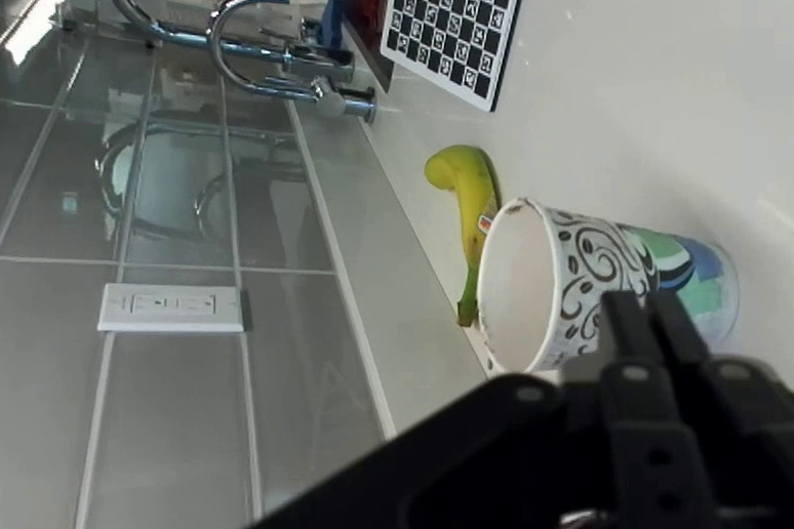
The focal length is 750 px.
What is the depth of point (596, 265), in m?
0.341
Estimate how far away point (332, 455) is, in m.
0.572
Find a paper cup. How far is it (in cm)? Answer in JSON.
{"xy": [561, 256], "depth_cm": 33.2}
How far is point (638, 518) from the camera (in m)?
0.084
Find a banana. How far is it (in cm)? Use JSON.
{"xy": [457, 169], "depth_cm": 70.3}
